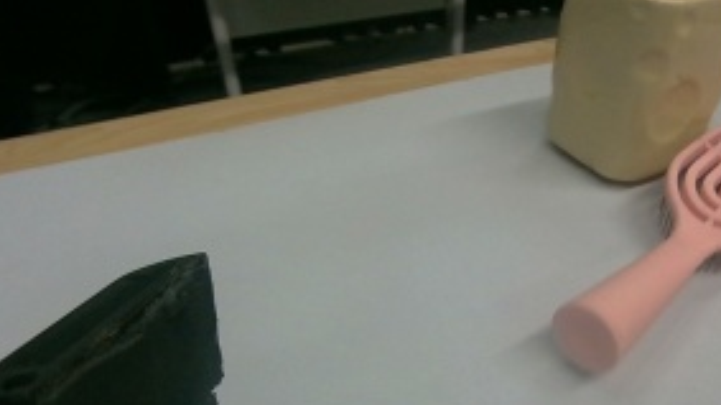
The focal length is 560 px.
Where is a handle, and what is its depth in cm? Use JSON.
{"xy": [602, 322], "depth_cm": 20.9}
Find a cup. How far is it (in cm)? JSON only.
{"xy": [658, 8], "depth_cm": 27.3}
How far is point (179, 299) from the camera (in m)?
0.08
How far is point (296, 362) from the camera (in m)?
0.24
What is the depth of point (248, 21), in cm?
161.7
